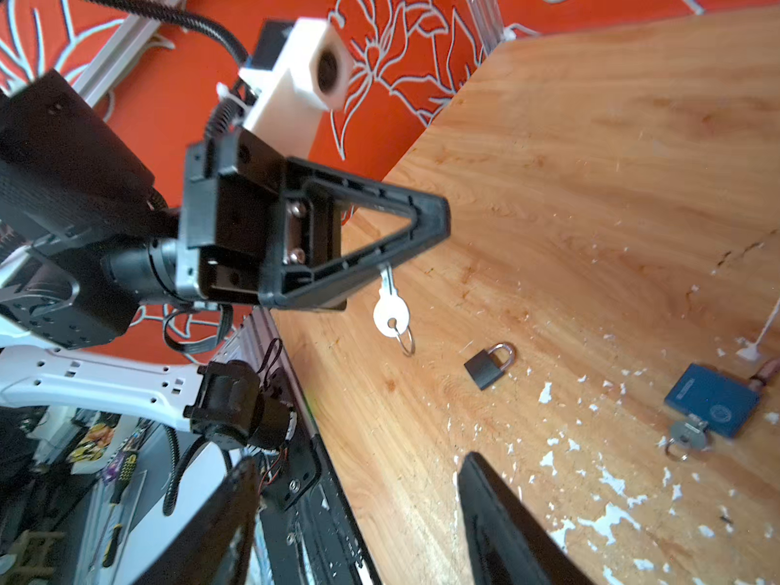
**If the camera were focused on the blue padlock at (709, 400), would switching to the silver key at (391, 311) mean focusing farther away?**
no

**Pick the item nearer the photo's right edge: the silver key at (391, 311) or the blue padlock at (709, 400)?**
the blue padlock

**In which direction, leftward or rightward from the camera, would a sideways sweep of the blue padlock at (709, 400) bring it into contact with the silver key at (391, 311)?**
leftward

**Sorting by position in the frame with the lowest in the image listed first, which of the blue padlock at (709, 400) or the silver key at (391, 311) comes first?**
the blue padlock

